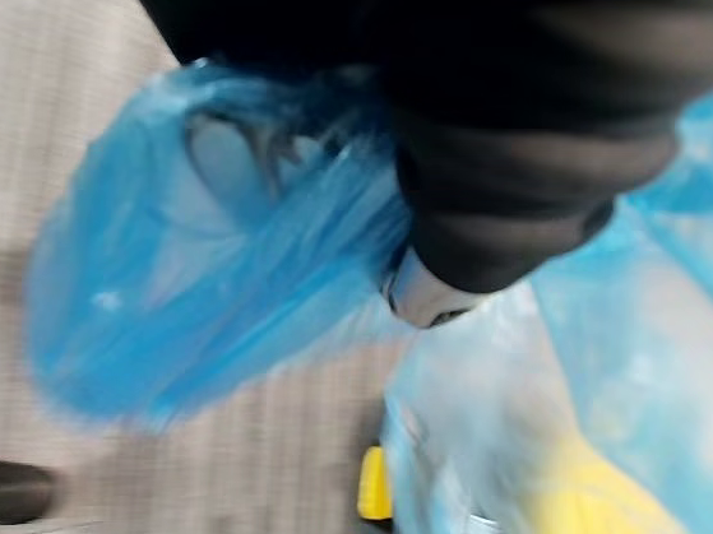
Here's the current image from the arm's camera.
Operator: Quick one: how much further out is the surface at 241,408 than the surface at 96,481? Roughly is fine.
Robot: 11 centimeters
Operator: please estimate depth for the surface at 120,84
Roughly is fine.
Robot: 57 centimeters
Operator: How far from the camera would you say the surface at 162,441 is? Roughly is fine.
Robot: 54 centimeters
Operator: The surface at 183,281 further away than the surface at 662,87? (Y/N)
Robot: Y
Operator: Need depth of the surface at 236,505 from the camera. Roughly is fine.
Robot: 59 centimeters
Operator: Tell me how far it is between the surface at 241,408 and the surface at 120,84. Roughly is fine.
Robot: 51 centimeters
